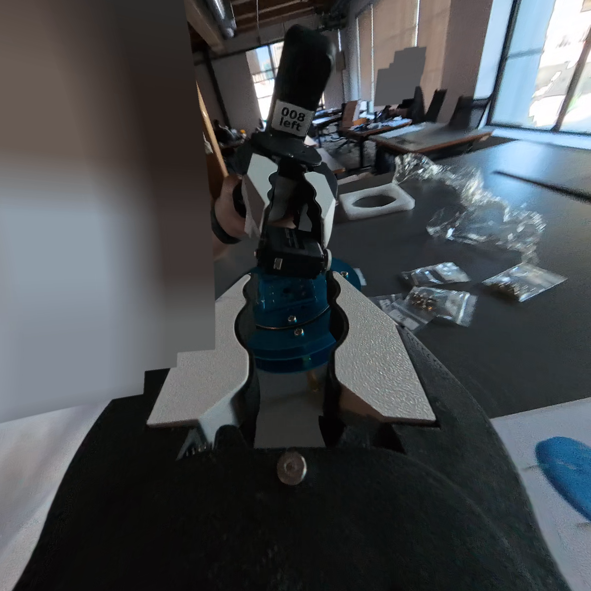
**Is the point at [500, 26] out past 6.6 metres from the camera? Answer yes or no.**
No

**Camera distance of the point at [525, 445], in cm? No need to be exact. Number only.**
16

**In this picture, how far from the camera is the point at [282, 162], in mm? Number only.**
241

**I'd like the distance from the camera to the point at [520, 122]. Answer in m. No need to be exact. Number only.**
3.63

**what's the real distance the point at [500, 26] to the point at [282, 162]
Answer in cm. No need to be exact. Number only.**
556

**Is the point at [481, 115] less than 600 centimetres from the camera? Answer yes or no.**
Yes

